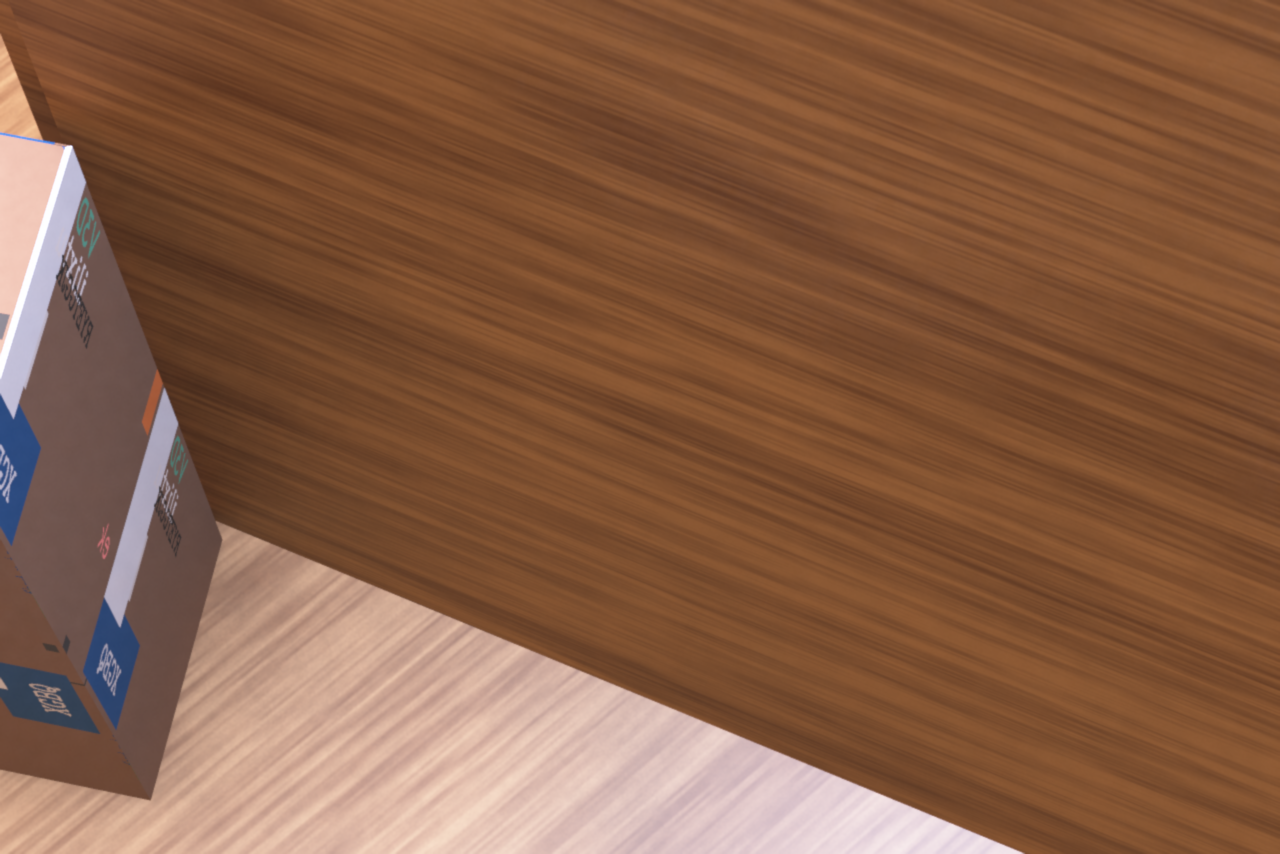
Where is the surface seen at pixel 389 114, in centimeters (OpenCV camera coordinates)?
(-4.0, -4.9, 50.1)

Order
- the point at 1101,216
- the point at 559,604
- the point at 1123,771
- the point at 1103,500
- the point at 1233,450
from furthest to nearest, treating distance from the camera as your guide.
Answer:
the point at 559,604 → the point at 1123,771 → the point at 1103,500 → the point at 1233,450 → the point at 1101,216

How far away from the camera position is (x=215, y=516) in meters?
0.751

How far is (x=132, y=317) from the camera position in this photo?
0.626m

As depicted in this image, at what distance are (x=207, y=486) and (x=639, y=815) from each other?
0.410ft

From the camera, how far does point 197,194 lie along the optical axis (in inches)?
22.33

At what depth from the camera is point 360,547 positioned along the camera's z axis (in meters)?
0.724

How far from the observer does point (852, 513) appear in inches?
22.61

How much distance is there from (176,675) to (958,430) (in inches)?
10.61

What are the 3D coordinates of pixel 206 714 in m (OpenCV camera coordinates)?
(-0.101, 0.067, 0.737)

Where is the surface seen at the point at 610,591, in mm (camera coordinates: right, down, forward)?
(-6, 35, 676)

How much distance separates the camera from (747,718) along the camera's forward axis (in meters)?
0.718

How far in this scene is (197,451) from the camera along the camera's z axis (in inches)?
27.93

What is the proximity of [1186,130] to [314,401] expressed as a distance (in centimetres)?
27.8

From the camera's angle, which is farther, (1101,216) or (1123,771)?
(1123,771)

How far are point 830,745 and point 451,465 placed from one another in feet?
0.401

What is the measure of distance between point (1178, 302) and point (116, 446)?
0.855ft

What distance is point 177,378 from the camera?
66.8cm

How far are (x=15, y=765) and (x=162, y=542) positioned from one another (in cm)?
7.4

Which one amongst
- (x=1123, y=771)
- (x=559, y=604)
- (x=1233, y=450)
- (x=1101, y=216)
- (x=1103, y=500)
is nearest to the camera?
(x=1101, y=216)

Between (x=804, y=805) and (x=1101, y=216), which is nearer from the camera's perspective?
(x=1101, y=216)

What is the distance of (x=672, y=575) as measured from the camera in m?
0.649

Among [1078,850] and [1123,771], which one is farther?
[1078,850]
